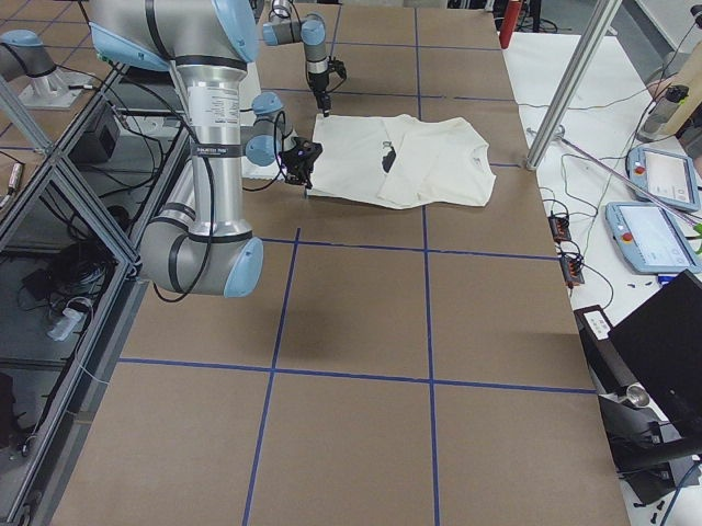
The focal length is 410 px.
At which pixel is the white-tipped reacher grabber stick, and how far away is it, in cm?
(561, 133), 169.6 cm
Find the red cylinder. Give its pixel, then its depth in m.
(512, 16), 1.988 m
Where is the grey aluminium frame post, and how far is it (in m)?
(601, 22), 1.027 m
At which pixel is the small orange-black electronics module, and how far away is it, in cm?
(559, 227), 138.2 cm
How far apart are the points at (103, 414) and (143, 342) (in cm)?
18.6
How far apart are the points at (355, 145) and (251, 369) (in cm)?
89.9
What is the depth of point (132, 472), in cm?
89.1
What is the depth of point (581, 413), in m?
0.962
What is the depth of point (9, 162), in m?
1.483
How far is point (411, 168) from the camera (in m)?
1.428
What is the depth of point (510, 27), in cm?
202.2
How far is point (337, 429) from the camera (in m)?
0.942
